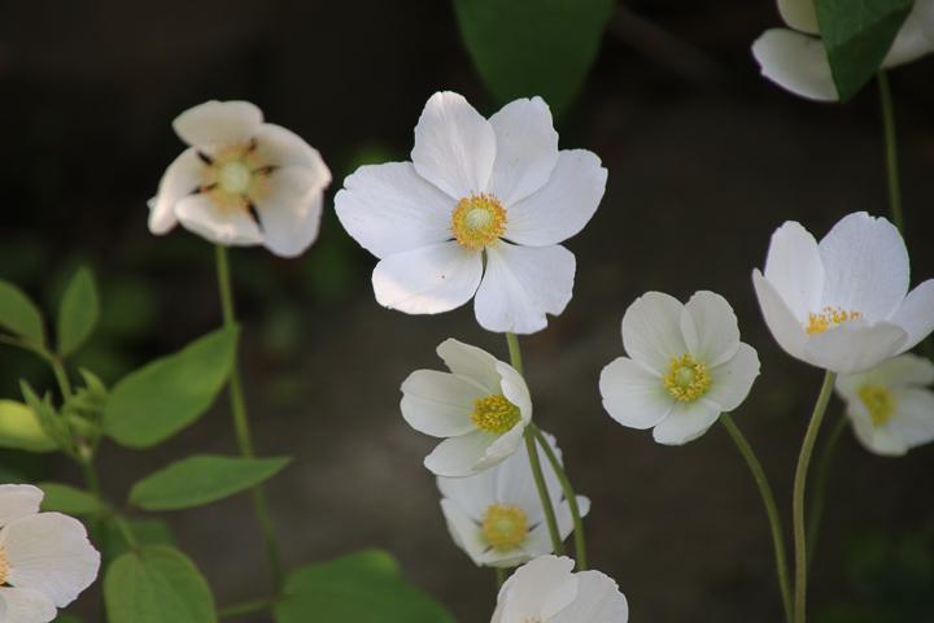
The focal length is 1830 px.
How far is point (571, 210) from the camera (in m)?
0.425
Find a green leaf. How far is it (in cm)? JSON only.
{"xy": [201, 480], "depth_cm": 44.5}
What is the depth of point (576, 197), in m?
0.424
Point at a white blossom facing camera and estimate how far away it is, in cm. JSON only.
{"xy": [475, 214], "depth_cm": 43.4}
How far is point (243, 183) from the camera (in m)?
0.499
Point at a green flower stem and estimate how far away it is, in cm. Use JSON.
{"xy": [244, 423], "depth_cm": 49.5}
